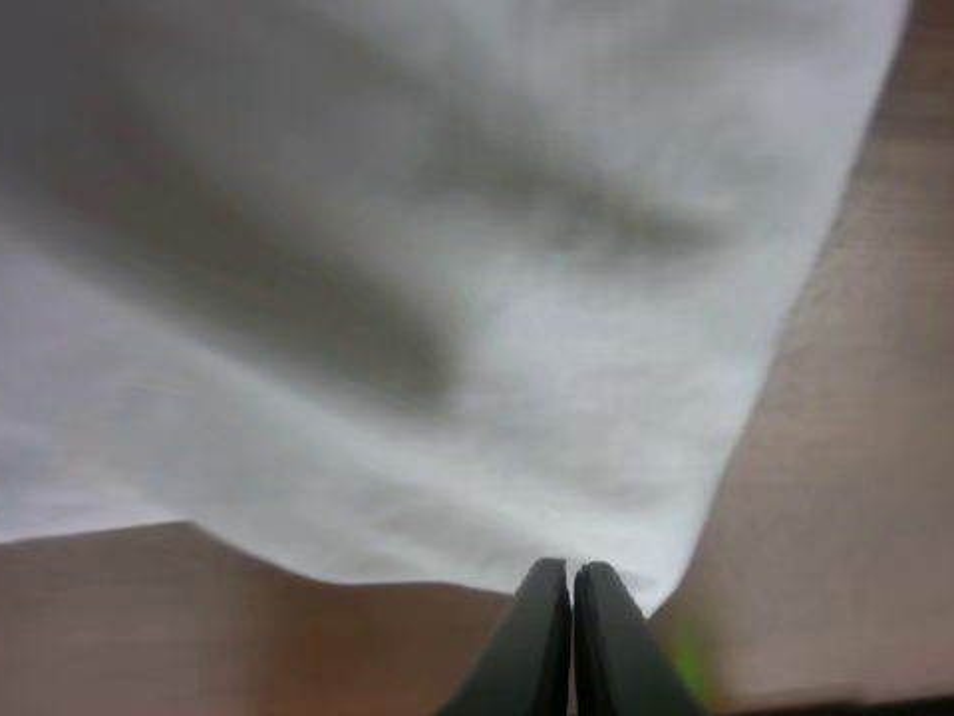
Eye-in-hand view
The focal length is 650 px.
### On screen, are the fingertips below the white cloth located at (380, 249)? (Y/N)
Y.

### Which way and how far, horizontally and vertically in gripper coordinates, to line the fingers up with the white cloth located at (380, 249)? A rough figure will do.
4 cm to the left / 3 cm up.

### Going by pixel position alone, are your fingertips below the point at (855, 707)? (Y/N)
N.

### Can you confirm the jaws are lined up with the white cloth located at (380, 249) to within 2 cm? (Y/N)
N.

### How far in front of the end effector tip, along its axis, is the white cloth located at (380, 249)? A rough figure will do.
6 cm.

